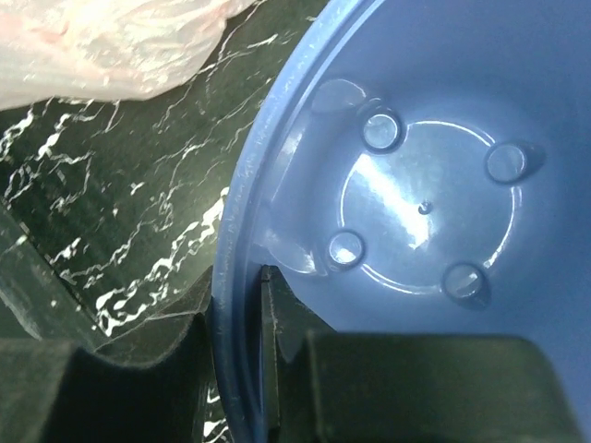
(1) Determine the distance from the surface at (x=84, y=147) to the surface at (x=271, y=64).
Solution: approx. 20.4 cm
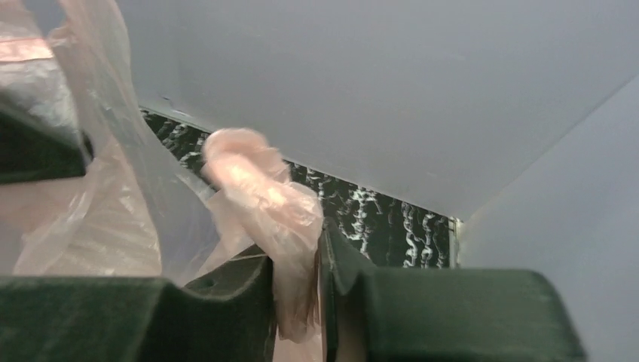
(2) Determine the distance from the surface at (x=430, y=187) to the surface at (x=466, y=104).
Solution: approx. 24.2 cm
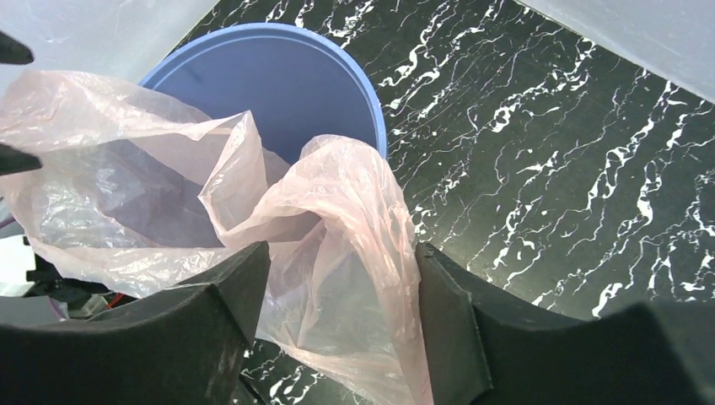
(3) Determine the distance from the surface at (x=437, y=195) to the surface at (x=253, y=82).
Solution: approx. 29.1 cm
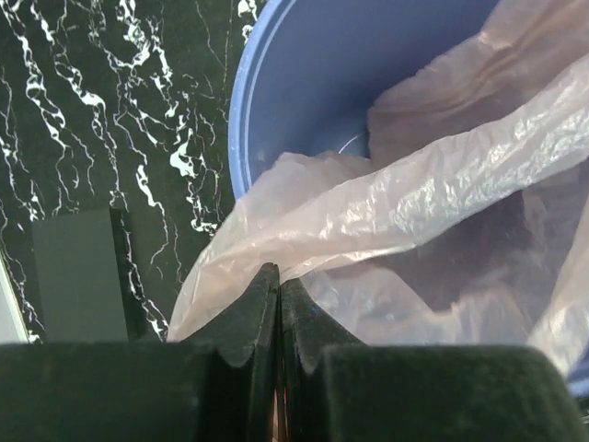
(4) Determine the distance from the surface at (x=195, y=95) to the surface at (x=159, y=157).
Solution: approx. 8.5 cm
